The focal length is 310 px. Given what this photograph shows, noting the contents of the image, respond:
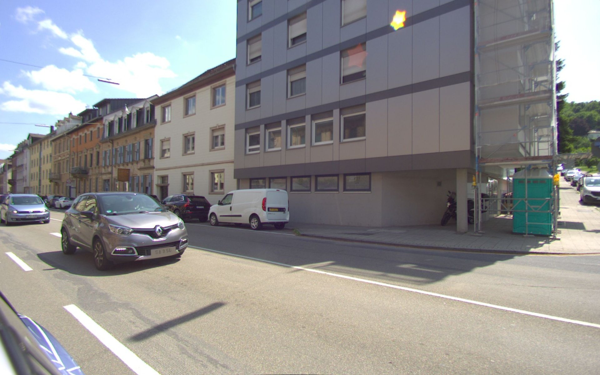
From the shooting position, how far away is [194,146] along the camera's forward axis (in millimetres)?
27549

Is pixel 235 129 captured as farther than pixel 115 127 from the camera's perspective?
No

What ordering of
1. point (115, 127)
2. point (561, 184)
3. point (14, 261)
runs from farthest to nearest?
point (115, 127) → point (561, 184) → point (14, 261)

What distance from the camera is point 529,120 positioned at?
39.8 feet

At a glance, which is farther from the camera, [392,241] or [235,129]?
[235,129]

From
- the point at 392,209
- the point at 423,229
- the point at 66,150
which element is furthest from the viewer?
the point at 66,150

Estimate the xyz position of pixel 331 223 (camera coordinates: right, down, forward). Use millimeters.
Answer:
(1809, 1800, 15535)

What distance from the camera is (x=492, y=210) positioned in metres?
11.1

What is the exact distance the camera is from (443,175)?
565 inches

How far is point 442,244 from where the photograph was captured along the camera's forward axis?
8934mm

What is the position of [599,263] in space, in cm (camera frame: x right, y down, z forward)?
(647, 159, 662)

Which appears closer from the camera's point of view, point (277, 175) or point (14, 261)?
point (14, 261)

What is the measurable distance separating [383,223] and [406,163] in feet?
9.22

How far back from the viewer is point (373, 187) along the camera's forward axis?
14.1 metres

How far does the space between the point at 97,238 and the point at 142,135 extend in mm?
26809

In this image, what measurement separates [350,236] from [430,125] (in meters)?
5.34

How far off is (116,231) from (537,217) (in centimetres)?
1268

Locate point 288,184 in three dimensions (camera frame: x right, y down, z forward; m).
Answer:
(-0.36, -0.11, 17.55)

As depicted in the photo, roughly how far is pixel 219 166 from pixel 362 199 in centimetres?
1141

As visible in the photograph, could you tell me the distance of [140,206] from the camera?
333 inches

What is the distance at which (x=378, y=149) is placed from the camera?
13489 millimetres

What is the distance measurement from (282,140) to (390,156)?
20.9 ft

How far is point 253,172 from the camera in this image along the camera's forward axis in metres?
18.9
